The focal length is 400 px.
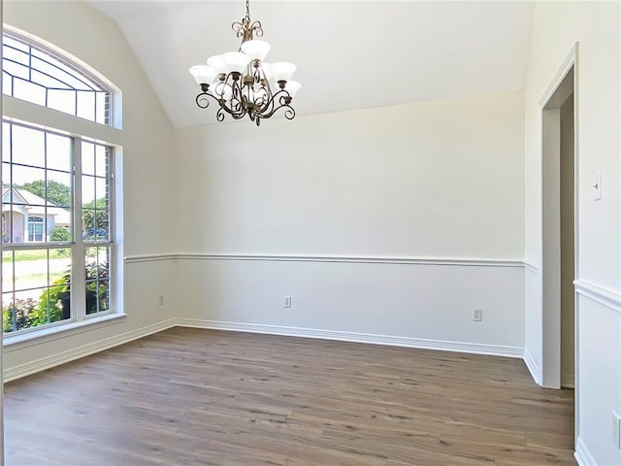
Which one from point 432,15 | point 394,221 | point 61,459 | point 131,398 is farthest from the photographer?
point 394,221

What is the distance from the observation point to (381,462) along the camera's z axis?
2102 mm

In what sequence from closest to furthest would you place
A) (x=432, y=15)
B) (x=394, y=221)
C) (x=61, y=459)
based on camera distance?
(x=61, y=459) → (x=432, y=15) → (x=394, y=221)

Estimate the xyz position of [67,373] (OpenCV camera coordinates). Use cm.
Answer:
(-205, 118, 341)

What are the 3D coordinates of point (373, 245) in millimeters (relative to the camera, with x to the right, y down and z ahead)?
(660, 128, 4266)

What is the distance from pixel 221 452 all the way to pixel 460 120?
3495 millimetres

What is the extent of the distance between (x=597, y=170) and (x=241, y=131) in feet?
12.2

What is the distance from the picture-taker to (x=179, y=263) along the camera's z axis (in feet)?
16.8

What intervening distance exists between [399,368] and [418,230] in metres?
1.38

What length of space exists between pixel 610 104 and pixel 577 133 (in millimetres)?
397

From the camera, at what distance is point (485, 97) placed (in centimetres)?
389

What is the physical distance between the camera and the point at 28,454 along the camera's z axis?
2.19 meters

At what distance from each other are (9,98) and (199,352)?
8.86ft

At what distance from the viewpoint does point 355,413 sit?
2658 mm

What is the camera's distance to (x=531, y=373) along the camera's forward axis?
3326mm

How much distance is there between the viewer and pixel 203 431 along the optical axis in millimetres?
2432

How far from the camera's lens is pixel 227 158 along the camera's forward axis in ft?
16.0

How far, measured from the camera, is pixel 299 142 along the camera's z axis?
454cm

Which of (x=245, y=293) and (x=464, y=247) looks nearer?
(x=464, y=247)

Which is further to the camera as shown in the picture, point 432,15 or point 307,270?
point 307,270

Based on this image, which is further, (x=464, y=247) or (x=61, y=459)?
(x=464, y=247)

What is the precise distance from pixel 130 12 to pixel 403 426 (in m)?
4.40

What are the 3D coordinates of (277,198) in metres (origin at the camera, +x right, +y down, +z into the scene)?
(-0.38, -0.40, 4.64)
